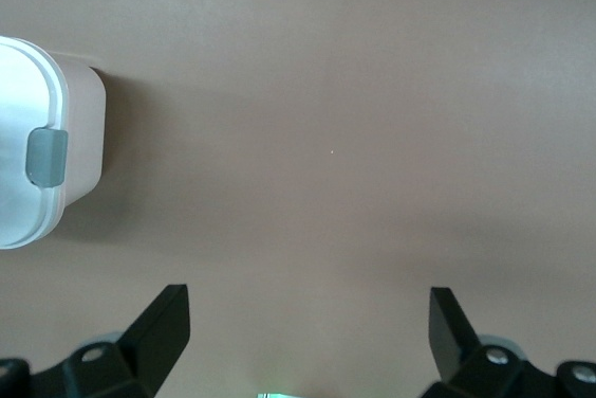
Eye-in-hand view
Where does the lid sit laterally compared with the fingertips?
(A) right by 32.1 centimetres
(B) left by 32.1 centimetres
(B) left by 32.1 centimetres
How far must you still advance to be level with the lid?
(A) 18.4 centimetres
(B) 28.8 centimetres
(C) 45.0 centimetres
(B) 28.8 centimetres
